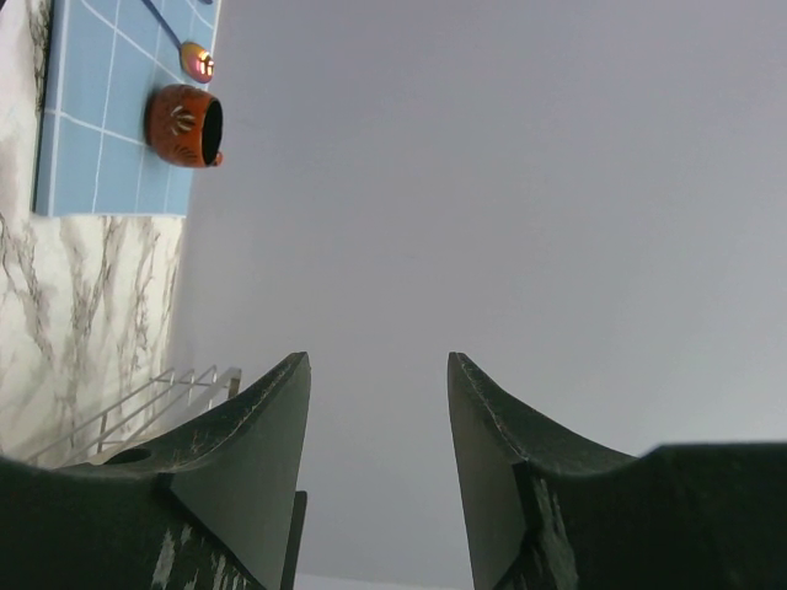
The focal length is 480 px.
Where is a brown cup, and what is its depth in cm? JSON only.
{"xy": [185, 117], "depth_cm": 46.7}
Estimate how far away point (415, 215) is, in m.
0.69
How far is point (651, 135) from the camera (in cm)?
67.7
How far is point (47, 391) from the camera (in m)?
0.40
